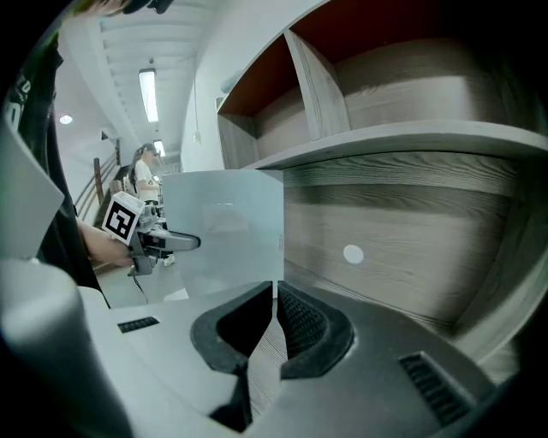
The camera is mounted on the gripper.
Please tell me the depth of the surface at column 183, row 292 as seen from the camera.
35.8 cm
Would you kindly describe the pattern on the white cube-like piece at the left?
It has a black and white square marker pattern, like a fiducial tag.
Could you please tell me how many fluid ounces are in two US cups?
There are 16 US fluid ounces in two US cups.
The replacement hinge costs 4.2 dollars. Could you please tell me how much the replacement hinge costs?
The replacement hinge costs 4.2 dollars.
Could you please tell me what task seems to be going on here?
Opening or closing a cabinet door
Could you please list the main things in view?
Wooden shelves, pale door panel, gripper jaws, marker cube, person, ceiling lights
